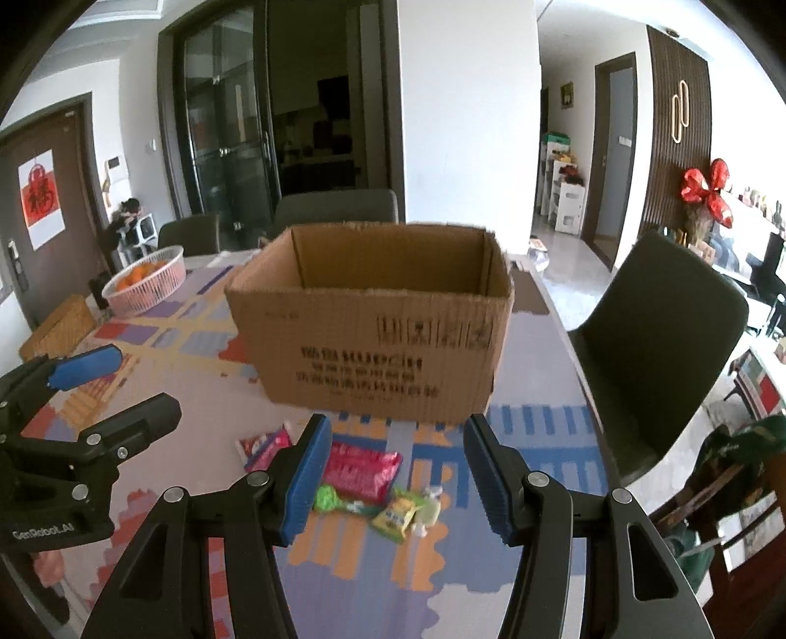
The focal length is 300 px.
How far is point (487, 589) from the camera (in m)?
0.161
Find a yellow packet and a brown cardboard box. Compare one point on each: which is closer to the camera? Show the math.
Yellow packet: pixel (393, 518), depth ≈ 20.2 cm
Brown cardboard box: pixel (373, 354), depth ≈ 23.7 cm
Compare the depths: 20.2 < 23.7
Answer: yellow packet
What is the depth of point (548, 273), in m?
2.160
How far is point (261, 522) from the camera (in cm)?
5.9
